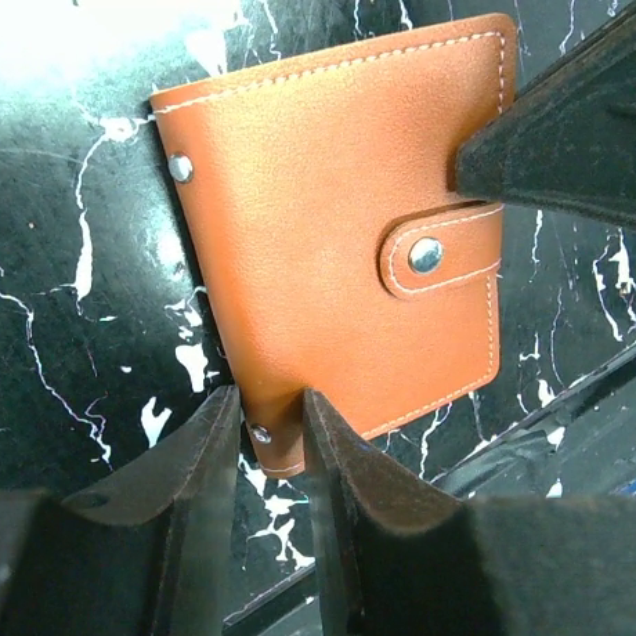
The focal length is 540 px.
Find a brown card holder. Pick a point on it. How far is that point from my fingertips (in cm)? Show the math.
Where the fingertips would meet: pixel (269, 402), depth ~ 14.9 cm
Brown card holder: pixel (321, 152), depth ~ 12.3 cm
Ahead = object depth - fingertip depth = 12.3 - 14.9 = -2.6 cm
Right of the fingertips ~ 1.2 cm
Down from the fingertips ~ -6.0 cm
Straight-line distance = sqrt(ahead**2 + right**2 + down**2) = sqrt((-2.6)**2 + 1.2**2 + (-6.0)**2) = 6.6 cm
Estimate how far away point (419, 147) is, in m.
0.130
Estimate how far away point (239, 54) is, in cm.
12.5
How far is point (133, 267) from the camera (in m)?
0.130
